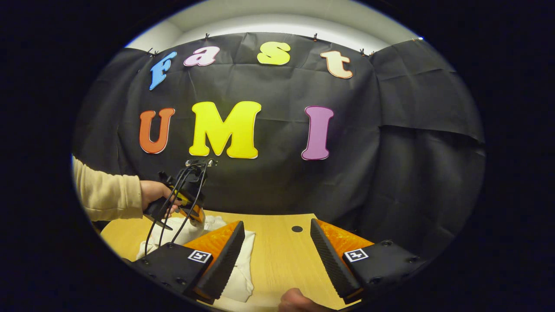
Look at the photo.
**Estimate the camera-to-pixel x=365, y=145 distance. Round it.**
approx. 75 cm

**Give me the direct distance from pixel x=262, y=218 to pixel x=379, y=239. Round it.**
approx. 71 cm

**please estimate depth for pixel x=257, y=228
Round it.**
approx. 59 cm

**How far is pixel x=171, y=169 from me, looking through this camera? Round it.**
approx. 62 cm

